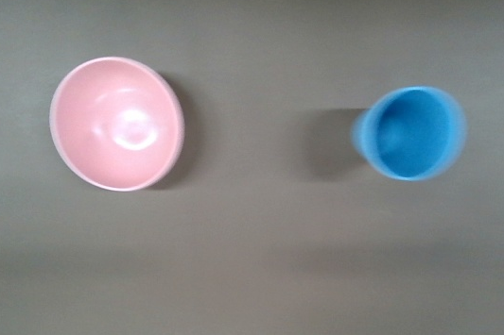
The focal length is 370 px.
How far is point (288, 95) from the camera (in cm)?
42.3
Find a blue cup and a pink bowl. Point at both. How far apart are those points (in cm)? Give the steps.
Blue cup: at (408, 136), depth ≈ 40.7 cm
Pink bowl: at (116, 116), depth ≈ 42.1 cm
Gap in the image plane ≈ 33.3 cm
Depth gap = 42.1 - 40.7 = 1.4 cm
Distance = sqrt(gap in the image plane^2 + depth gap^2) = sqrt(33.3^2 + 1.4^2) = 33.3 cm
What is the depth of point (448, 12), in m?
0.401
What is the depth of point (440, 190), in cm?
44.7
